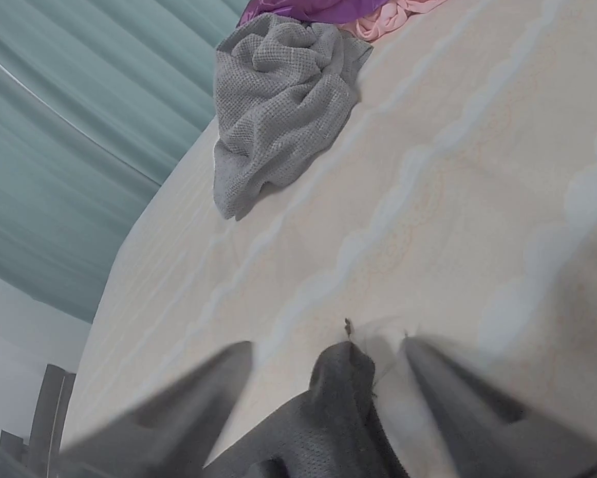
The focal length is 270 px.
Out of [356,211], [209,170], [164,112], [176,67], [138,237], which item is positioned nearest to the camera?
[356,211]

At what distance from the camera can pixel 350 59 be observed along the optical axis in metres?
0.245

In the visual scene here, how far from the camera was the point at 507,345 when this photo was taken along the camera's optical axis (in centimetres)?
7.0

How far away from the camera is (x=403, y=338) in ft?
0.327

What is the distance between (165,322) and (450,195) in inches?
12.41

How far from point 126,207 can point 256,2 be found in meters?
1.670

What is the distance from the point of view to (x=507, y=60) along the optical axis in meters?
0.111

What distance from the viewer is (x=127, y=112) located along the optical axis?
1185 mm

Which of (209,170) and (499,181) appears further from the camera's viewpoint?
(209,170)

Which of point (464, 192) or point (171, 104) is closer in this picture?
point (464, 192)

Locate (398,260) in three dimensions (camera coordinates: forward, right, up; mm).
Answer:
(117, 46, -11)

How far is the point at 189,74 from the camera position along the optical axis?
1159mm

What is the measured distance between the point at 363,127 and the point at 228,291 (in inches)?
6.64

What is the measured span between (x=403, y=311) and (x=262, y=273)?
0.366 ft

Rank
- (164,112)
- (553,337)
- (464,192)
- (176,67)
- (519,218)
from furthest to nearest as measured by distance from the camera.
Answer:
(164,112) → (176,67) → (464,192) → (519,218) → (553,337)

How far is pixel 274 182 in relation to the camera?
226 mm

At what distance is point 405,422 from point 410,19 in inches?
14.31

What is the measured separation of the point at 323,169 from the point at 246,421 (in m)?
0.176

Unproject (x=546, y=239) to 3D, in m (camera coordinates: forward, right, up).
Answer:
(0.071, 0.087, -0.003)

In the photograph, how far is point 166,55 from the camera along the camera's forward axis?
1.073 m

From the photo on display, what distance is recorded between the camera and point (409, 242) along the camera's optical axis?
11.7 cm

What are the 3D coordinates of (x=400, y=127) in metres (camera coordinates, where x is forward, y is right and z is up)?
(0.155, 0.066, 0.072)
